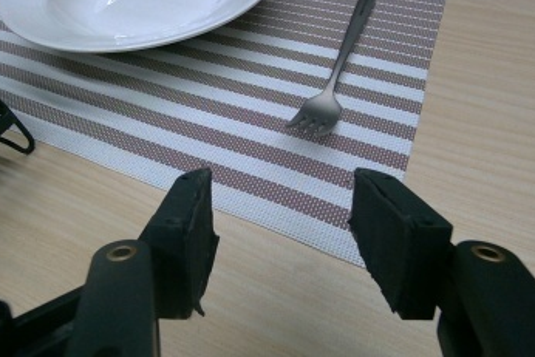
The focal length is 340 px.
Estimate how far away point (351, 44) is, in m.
0.239
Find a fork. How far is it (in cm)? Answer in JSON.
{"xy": [316, 118], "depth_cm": 19.7}
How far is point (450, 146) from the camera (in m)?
0.186
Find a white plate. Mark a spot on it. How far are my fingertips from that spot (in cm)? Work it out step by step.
Where the fingertips would meet: at (279, 190), depth: about 11.2 cm
White plate: at (74, 19), depth: about 26.2 cm
Ahead = object depth - fingertip depth = 26.2 - 11.2 = 15.0 cm
Right of the fingertips: about -14.9 cm
Down from the fingertips: about -12.6 cm
Total distance = sqrt(ahead^2 + right^2 + down^2) = sqrt(15.0^2 + (-14.9)^2 + (-12.6)^2) = 24.6 cm
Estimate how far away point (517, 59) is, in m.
0.226
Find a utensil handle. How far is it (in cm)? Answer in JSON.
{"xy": [365, 2], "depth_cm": 27.2}
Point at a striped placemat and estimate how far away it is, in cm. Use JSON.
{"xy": [167, 110], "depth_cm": 21.4}
